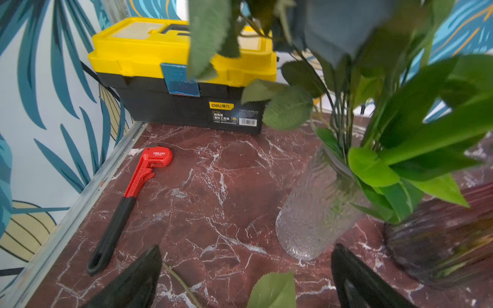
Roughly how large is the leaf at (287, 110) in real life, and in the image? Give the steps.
Physical span: about 3.7 cm
Edge pixels: (270, 126), (307, 92)
Span in the image = sqrt((307 - 270)^2 + (126 - 92)^2) = 50 px
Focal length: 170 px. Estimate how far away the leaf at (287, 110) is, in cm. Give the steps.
Depth = focal length * physical span / span in the image = 170 * 3.7 / 50 = 12.6 cm
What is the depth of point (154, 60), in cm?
31.7
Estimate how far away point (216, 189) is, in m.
0.339
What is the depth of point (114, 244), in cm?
26.8
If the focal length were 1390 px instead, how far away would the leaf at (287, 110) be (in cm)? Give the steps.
Depth = focal length * physical span / span in the image = 1390 * 3.7 / 50 = 102.9 cm
